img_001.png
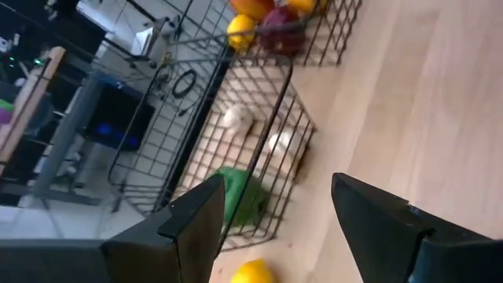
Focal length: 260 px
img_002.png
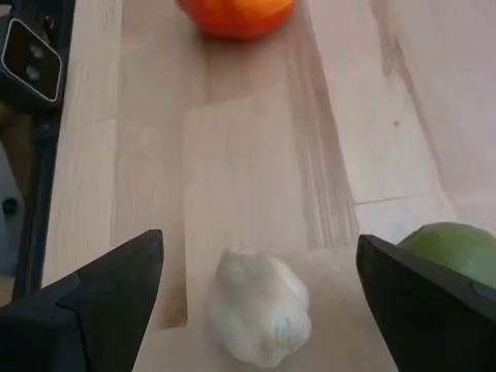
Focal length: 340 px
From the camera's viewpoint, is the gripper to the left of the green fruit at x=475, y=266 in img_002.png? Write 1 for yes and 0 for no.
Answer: 1
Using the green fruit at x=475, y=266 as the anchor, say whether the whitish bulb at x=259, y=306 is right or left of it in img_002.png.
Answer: Left.
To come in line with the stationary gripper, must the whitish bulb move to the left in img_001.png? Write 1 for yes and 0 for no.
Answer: 0
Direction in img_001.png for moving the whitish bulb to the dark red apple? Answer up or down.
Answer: Up.
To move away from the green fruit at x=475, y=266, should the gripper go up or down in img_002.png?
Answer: Up.
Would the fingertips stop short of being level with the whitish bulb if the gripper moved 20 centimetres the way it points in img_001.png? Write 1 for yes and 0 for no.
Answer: 1
